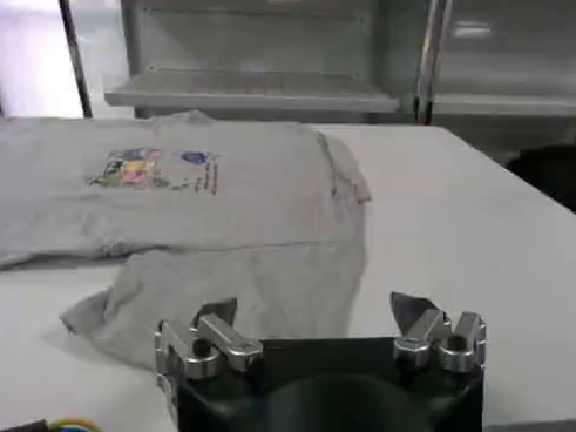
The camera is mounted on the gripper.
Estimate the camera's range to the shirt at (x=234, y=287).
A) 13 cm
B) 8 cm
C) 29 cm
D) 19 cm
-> C
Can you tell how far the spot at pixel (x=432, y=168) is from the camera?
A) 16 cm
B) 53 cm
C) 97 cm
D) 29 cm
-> B
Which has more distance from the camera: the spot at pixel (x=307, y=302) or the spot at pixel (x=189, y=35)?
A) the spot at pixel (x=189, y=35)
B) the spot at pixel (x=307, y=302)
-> A
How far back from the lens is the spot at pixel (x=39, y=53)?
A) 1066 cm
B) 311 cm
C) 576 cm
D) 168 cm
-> D
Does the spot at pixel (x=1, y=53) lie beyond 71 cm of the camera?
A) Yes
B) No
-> A
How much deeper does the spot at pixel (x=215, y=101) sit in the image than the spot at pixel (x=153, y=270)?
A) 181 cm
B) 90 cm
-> B
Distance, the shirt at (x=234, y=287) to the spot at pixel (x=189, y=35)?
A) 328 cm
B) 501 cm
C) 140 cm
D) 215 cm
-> C
